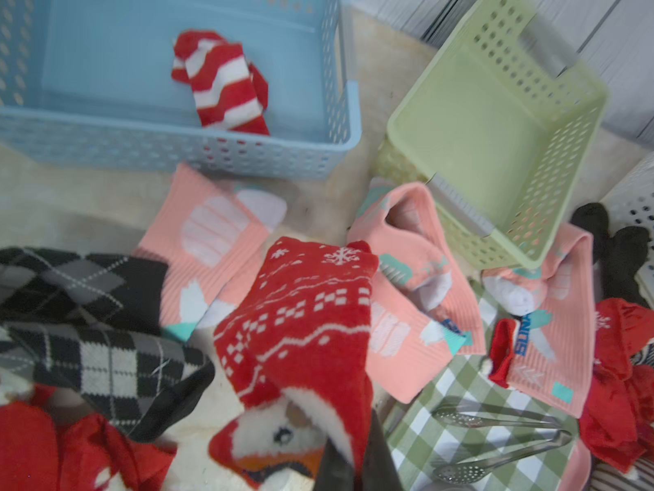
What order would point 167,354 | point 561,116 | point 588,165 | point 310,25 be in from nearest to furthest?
point 167,354, point 310,25, point 561,116, point 588,165

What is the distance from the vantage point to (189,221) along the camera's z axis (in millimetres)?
242

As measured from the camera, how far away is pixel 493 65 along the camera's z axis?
389 mm

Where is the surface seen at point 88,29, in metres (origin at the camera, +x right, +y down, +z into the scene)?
(-0.232, -0.197, 0.301)

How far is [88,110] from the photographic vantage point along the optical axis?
285mm

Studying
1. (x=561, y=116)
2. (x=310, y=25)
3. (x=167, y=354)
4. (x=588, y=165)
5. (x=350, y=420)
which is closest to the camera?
(x=350, y=420)

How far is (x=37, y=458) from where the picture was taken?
20.6 centimetres

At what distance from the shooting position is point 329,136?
1.037 feet

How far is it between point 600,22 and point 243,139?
19.92 inches

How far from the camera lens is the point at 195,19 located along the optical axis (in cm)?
32.8

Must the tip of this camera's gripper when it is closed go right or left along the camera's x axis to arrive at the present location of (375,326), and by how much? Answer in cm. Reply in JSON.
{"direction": "right", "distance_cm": 3.6}

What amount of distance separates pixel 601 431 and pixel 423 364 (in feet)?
0.87

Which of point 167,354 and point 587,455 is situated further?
point 587,455

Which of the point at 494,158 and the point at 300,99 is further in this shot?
the point at 494,158

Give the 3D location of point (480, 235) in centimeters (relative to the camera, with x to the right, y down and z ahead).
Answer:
(15.8, -0.9, 27.1)

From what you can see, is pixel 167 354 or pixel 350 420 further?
pixel 167 354

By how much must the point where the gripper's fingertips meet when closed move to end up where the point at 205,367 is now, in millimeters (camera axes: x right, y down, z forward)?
(-110, 42, 146)

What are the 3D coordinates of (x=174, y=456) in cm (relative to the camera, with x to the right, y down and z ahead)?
(-12.8, 16.7, 23.5)

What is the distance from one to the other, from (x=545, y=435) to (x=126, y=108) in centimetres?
56.5

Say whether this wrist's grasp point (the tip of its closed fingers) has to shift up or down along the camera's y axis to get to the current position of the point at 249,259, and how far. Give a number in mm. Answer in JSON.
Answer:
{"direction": "up", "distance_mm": 42}

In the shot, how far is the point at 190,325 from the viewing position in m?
0.23

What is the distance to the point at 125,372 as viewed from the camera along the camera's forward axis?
0.21 metres

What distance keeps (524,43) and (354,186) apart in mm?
289

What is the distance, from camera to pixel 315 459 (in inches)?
3.00

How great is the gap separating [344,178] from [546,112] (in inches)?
13.07

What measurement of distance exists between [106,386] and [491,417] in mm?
370

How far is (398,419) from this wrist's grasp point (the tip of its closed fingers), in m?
0.21
